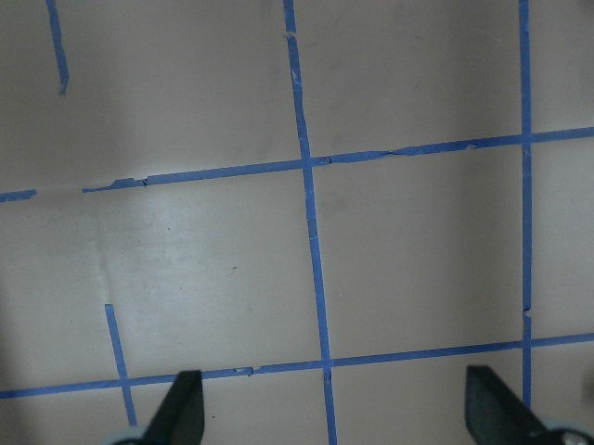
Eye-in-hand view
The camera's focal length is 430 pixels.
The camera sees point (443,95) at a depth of 45.4 centimetres.
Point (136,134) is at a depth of 46.4 centimetres.
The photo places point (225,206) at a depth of 48.1 centimetres.
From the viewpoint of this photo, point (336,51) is 44.5 centimetres away.
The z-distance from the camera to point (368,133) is 46.3 centimetres.
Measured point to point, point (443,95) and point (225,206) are 26.2 centimetres apart.
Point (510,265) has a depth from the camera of 49.5 centimetres.
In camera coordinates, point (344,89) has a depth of 45.3 centimetres.
